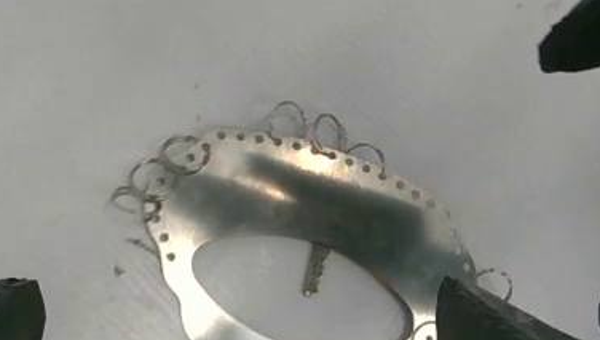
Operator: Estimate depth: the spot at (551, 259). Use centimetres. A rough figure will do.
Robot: about 39 centimetres
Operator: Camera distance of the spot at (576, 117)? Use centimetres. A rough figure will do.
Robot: about 42 centimetres
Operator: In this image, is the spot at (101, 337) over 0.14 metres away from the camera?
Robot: yes
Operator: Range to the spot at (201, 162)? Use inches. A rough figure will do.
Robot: about 14 inches
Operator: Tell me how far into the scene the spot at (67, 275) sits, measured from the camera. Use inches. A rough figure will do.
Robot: about 12 inches
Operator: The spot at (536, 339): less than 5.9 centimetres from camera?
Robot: no
